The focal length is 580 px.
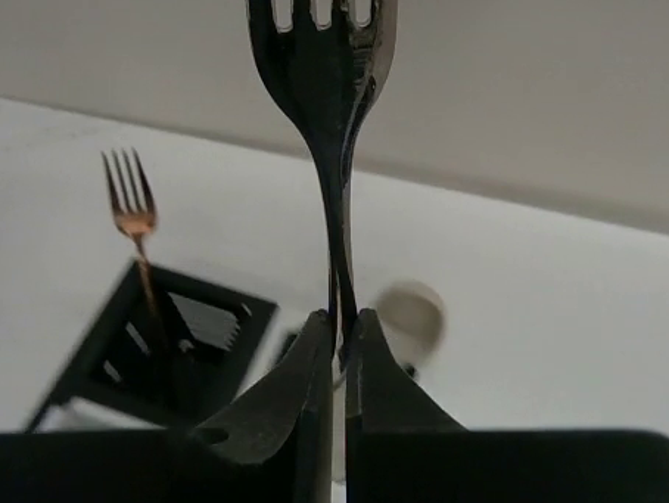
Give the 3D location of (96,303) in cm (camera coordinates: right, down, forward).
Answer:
(-21.0, 4.6, 52.6)

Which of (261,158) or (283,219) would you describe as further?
(261,158)

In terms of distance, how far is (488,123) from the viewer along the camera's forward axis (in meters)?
0.513

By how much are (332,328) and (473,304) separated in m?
0.409

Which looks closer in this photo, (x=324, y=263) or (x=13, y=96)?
(x=324, y=263)

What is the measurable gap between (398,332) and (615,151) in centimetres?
29.4

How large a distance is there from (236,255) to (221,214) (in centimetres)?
5.2

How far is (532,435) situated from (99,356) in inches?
14.47

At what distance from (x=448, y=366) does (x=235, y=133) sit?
1.065ft

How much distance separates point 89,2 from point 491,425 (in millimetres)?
495

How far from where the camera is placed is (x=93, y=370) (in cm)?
35.8

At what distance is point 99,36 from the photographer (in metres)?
0.547

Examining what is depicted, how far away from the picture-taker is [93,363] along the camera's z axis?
35.8 centimetres

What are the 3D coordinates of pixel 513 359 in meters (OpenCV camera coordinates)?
(0.153, 0.092, 0.489)

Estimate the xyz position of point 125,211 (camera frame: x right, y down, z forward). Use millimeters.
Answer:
(-135, -26, 385)

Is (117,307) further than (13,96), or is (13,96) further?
(13,96)

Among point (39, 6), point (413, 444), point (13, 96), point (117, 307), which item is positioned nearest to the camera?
point (413, 444)

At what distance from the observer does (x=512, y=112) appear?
496mm

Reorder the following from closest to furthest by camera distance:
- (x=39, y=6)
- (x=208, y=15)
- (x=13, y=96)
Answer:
(x=208, y=15), (x=39, y=6), (x=13, y=96)

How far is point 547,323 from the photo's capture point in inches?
19.93

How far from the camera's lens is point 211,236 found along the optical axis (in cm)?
56.2

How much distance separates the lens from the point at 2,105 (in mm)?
661

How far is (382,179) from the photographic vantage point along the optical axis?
1.957ft
